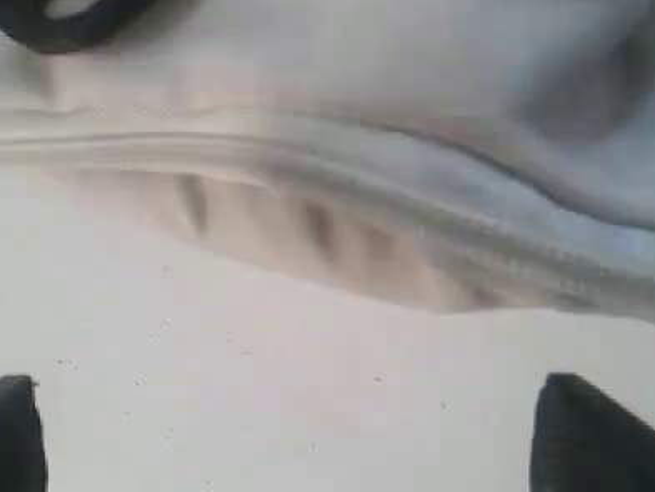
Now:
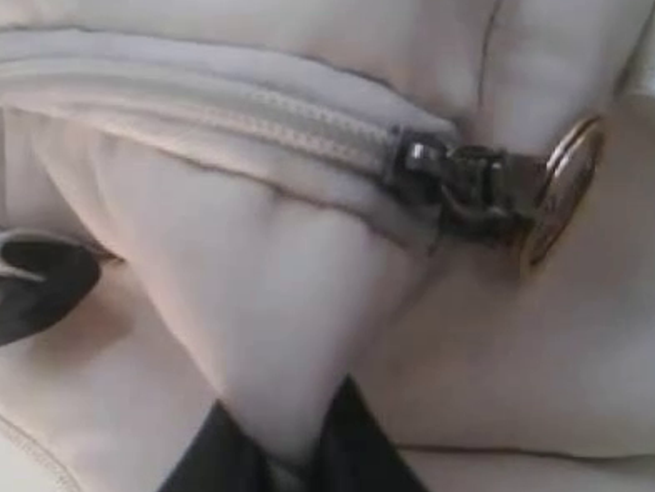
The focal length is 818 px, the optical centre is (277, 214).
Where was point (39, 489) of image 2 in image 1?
out of view
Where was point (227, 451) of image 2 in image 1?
on the gripper
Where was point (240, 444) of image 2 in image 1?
on the gripper
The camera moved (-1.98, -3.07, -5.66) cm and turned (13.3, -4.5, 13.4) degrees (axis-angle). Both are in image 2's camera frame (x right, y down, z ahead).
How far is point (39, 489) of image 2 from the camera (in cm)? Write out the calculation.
Same point in image 1: out of view, so can't triangulate
Depth ≈ 39.1 cm
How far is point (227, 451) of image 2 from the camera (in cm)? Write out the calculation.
Same point in image 1: it moves with the camera, so can't triangulate
Depth ≈ 9.3 cm
